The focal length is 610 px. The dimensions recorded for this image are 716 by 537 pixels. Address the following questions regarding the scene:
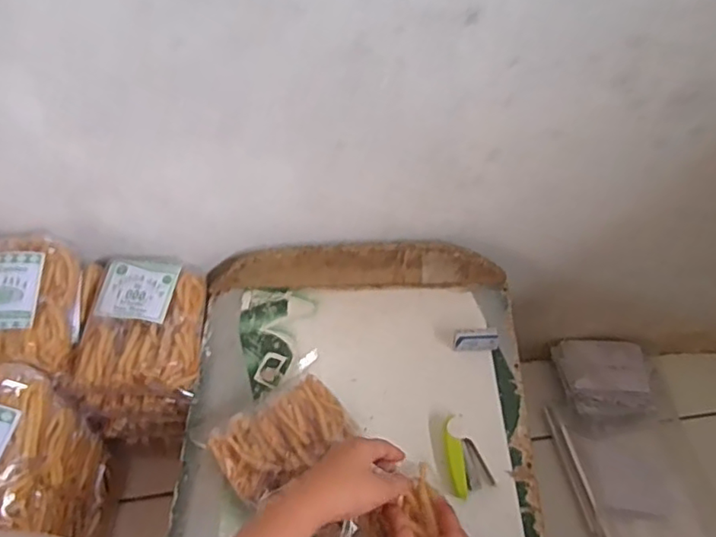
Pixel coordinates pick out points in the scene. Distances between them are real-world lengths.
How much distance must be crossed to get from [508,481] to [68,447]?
507 millimetres

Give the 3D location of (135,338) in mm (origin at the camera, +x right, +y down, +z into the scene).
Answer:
(-269, 88, 739)

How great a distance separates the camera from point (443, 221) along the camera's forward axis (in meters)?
0.756

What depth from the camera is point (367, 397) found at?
2.333ft

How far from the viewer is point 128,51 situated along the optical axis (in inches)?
23.48

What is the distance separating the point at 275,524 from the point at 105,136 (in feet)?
1.500

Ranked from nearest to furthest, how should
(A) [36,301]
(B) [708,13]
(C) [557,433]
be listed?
(B) [708,13], (A) [36,301], (C) [557,433]

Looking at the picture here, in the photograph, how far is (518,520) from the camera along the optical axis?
61.5 cm

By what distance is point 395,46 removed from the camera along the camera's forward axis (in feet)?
1.908

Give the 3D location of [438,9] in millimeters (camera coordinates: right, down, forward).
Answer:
(73, -230, 558)

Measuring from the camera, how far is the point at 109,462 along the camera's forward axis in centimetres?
82.6

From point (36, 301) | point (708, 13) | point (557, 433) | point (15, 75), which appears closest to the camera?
point (708, 13)

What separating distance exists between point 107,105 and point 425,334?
1.449 ft

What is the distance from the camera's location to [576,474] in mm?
789

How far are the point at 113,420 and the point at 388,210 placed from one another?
44.8cm

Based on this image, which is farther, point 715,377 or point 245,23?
point 715,377

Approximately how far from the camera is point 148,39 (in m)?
0.584

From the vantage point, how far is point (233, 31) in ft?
1.883

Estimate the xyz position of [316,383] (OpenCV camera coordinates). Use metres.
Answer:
(-0.045, 0.132, 0.680)

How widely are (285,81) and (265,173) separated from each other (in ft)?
0.400

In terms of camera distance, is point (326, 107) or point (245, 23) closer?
point (245, 23)

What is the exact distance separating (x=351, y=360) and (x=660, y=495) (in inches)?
16.83

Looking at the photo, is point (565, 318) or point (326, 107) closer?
point (326, 107)
